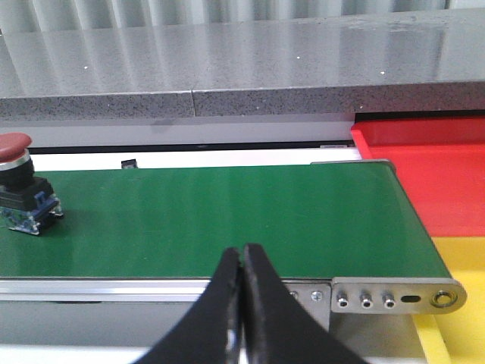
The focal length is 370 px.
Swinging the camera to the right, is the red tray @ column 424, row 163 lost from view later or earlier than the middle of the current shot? later
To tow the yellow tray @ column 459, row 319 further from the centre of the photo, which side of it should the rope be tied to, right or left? right
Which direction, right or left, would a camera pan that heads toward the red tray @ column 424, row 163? right
